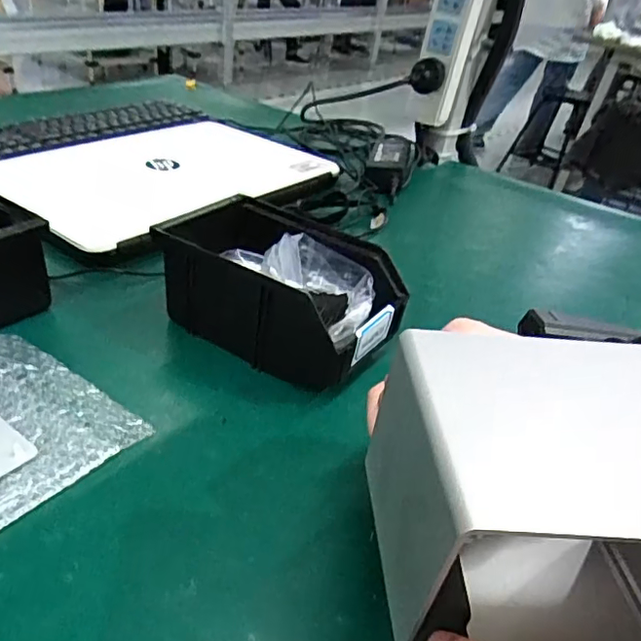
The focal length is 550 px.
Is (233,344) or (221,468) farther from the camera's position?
(233,344)

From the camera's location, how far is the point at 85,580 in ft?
0.804

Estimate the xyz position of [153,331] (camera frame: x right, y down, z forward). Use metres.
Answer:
(-0.135, 0.010, 0.433)

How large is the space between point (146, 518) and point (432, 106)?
73.0 centimetres

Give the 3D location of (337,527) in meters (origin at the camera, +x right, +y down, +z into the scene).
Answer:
(0.009, 0.118, 0.300)

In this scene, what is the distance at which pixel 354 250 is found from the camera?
0.440 m

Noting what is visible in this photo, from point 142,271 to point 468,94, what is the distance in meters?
0.590

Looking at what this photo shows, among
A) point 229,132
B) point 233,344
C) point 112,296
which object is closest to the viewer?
point 233,344

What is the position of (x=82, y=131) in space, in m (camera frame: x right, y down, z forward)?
(-0.315, -0.240, 0.738)

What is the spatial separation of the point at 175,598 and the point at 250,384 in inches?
6.86

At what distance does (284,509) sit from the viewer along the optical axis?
11.97 inches

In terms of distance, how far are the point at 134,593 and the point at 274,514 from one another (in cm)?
8.8

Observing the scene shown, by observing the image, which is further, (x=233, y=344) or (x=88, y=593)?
(x=233, y=344)

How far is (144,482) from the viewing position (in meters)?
0.300

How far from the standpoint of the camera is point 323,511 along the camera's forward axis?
1.008ft

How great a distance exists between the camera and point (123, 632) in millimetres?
228

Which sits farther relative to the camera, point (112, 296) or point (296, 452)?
point (112, 296)

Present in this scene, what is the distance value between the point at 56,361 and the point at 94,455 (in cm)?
10.2

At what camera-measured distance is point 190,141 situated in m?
0.743

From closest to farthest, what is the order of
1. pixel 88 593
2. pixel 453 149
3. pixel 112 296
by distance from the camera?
pixel 88 593, pixel 112 296, pixel 453 149

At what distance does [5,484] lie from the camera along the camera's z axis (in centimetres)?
28.0

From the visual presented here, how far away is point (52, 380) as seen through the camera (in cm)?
35.8

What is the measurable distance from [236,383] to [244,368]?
0.061ft
